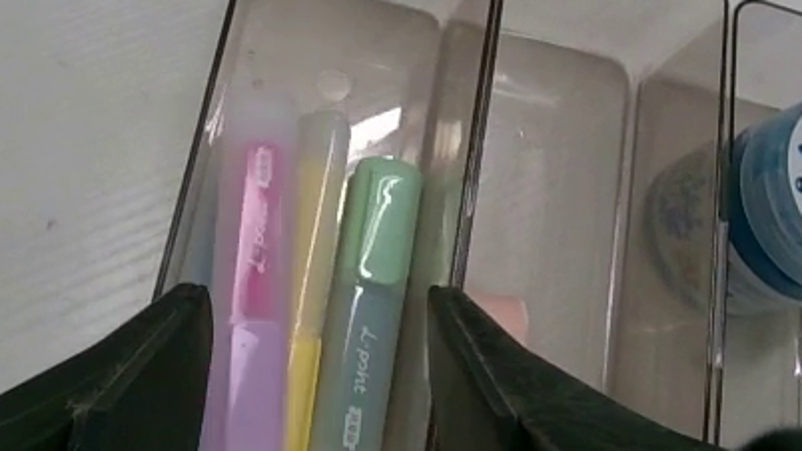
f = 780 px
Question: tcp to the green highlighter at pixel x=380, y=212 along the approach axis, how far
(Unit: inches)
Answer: 3.1 inches

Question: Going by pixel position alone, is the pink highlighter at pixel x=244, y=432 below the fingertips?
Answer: Yes

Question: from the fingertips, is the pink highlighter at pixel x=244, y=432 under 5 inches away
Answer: Yes

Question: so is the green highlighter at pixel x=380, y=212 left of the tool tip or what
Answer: No

